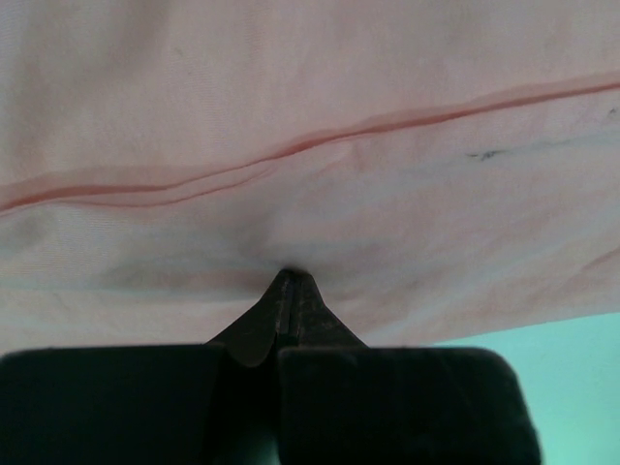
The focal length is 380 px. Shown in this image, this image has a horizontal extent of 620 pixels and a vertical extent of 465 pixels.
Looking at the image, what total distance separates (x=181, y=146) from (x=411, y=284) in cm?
10.6

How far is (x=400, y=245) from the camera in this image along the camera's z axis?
0.15 m

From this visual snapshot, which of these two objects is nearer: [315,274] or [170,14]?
[170,14]

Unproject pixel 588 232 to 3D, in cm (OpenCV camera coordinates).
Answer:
(11.1, -0.2, 15.0)

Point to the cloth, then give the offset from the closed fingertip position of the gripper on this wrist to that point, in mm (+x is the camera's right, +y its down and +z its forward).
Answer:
[320, 116], offset (8, -56, -26)

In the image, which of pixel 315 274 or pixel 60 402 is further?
pixel 315 274

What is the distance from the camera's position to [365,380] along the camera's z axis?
0.107 feet

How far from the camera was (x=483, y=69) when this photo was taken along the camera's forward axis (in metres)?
0.12

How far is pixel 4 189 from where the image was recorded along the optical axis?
127 mm

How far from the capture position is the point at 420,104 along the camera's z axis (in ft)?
0.40

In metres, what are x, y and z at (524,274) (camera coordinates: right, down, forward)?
(0.093, 0.016, 0.165)

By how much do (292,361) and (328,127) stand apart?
0.335 ft

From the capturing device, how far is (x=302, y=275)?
0.14 metres

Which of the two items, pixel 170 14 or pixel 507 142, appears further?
pixel 507 142

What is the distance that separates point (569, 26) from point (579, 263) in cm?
9.8

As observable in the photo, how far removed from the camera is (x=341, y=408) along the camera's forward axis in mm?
31

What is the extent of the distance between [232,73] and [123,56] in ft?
0.10

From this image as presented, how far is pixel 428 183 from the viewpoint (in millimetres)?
137
